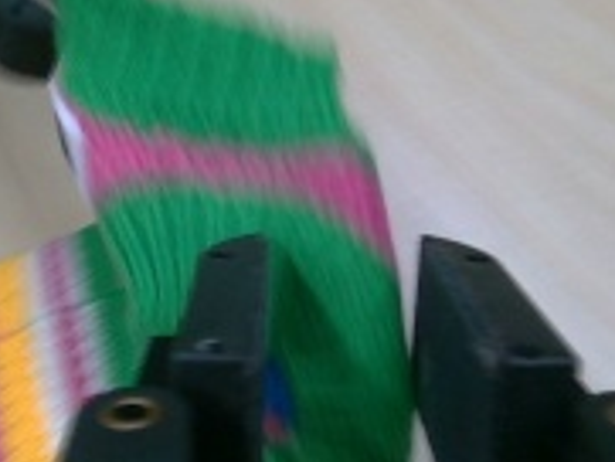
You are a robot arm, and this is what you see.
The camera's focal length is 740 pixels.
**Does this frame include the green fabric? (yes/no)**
Yes.

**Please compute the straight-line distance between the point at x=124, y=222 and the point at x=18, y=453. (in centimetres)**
10.0 centimetres.

